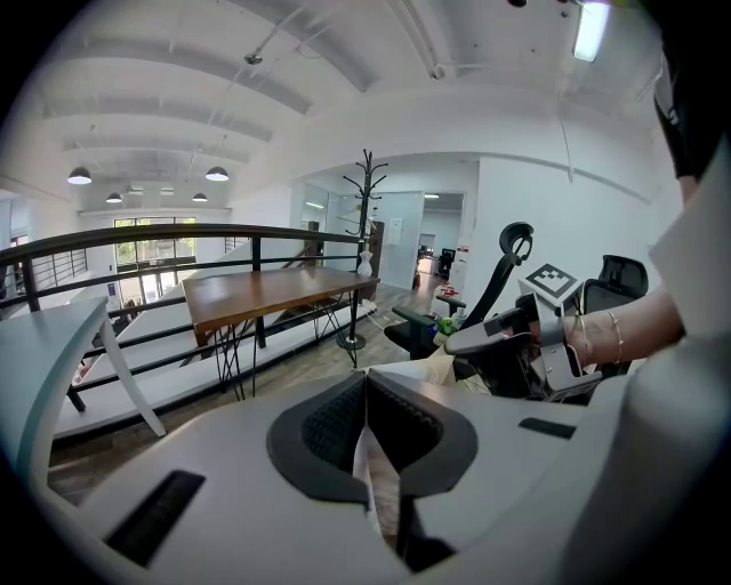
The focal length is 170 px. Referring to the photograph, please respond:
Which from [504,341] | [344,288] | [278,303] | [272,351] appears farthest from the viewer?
[272,351]

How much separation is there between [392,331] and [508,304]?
149.9 cm

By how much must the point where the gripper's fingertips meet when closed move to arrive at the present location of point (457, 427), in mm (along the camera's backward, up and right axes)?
(61, 3, 26)

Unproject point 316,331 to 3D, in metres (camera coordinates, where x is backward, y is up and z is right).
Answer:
(-1.583, -0.395, -0.465)

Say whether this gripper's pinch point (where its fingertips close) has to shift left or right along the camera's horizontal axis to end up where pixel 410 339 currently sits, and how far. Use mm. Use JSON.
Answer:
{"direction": "right", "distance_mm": 231}

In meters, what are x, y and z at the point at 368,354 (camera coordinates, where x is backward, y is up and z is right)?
(-1.552, -0.601, 0.023)

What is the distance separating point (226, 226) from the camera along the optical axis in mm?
594

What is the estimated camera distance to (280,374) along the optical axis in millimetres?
1117

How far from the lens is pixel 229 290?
0.605m

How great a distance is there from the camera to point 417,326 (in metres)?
0.847

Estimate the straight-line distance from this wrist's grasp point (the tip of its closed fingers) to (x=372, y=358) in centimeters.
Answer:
150.7

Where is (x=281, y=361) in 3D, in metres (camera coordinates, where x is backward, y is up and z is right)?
(-1.238, -0.567, -0.670)

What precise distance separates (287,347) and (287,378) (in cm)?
28.7

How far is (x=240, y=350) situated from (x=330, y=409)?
59.51 inches

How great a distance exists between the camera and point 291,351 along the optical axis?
1.316 meters

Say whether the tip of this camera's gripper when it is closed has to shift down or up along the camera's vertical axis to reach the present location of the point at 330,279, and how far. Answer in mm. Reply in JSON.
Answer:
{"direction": "up", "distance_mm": 116}

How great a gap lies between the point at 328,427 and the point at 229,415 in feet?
0.147

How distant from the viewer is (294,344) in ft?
4.522

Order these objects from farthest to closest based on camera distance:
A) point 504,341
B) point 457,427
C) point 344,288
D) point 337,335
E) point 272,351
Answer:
point 337,335, point 272,351, point 344,288, point 504,341, point 457,427

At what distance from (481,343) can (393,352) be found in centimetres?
155.7

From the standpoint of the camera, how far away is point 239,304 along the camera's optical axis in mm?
520

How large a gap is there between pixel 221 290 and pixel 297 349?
917 mm

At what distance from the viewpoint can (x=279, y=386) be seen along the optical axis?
3.316 ft

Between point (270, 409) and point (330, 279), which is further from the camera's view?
point (330, 279)

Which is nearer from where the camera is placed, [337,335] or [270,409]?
[270,409]

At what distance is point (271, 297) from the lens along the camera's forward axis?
62.4cm

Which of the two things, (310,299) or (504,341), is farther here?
(310,299)
